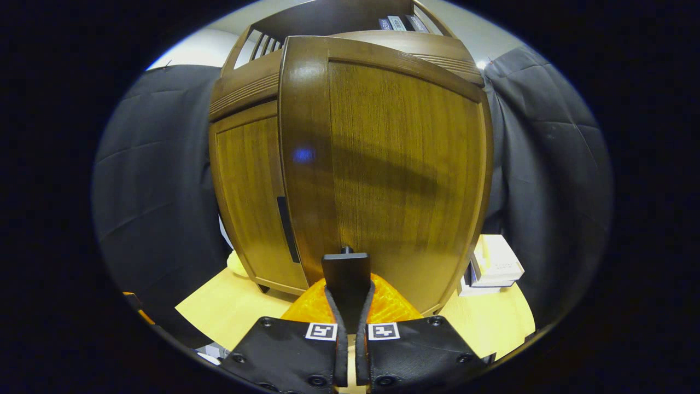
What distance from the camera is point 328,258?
110mm

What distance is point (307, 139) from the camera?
10.8cm

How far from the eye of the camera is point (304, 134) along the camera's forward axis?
0.350 feet

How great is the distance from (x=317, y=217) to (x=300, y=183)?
32 millimetres

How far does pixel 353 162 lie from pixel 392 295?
4.28 inches

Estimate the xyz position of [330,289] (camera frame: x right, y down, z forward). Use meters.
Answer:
(-0.015, 0.072, 0.112)

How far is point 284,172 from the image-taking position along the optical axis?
11.1 centimetres

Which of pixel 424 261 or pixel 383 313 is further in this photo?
pixel 424 261

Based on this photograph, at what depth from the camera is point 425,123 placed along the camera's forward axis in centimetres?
11.2

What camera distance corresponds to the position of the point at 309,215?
0.13m

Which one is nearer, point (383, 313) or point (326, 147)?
point (383, 313)

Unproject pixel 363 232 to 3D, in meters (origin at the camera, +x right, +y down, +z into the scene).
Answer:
(0.010, 0.029, 0.137)

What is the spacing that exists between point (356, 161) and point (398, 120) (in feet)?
0.15

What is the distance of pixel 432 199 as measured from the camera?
0.13 meters

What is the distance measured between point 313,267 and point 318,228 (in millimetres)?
41

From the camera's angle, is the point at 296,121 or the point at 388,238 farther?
the point at 388,238

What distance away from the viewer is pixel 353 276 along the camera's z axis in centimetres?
11.3

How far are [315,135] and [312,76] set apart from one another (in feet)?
0.17

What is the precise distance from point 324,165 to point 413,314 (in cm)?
12.3

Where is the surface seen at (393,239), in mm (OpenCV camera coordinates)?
(36, 37, 141)

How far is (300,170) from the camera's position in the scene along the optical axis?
114 millimetres
